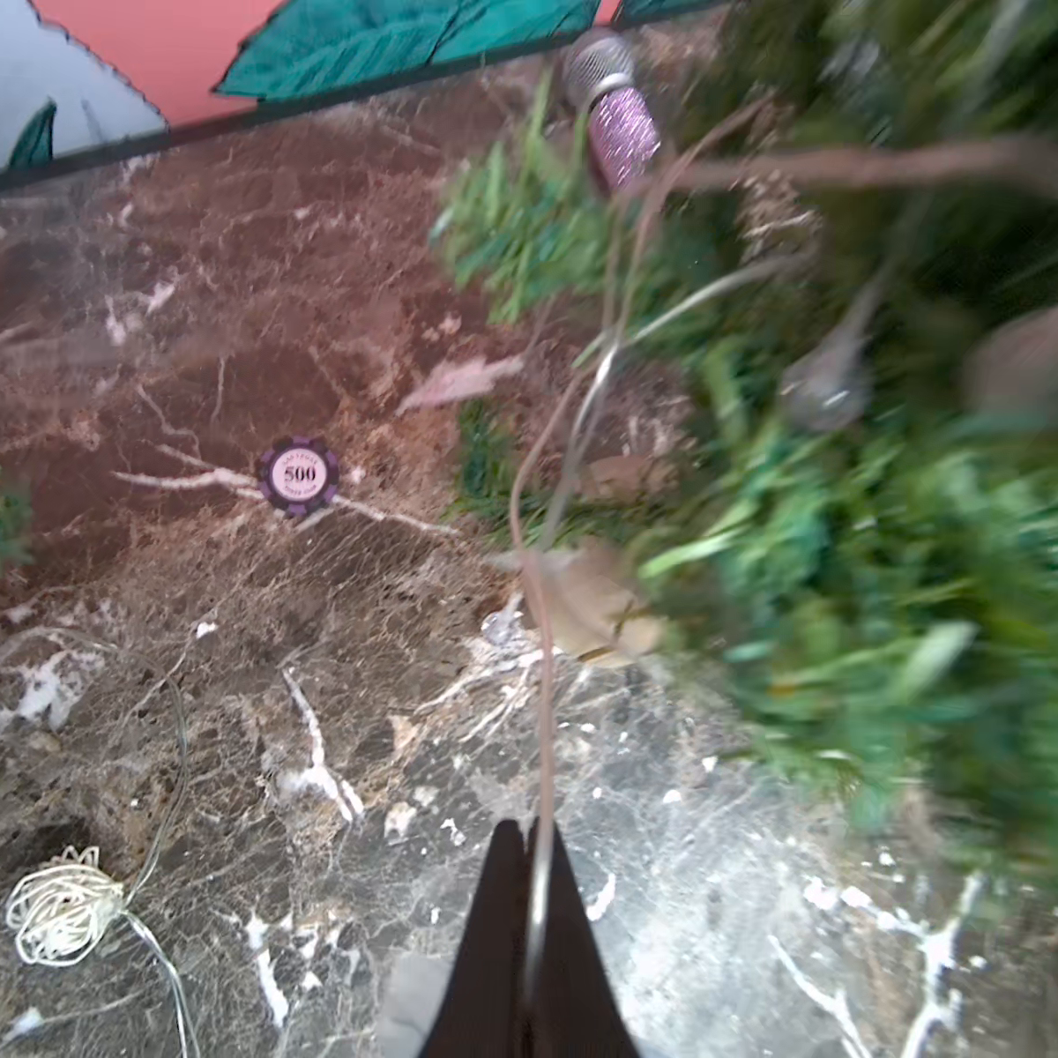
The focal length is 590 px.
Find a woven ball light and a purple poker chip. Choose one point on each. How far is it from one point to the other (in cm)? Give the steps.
Woven ball light: pixel (61, 908), depth ≈ 21.1 cm
Purple poker chip: pixel (296, 474), depth ≈ 30.8 cm
Difference across the image ≈ 15.8 cm
Depth difference = 30.8 − 21.1 = 9.7 cm
Straight-line distance = √(difference across the image² + depth difference²) = √(15.8² + 9.7²) = 18.5 cm
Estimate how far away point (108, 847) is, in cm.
24.1
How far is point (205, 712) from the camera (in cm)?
26.5
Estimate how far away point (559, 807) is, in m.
0.29
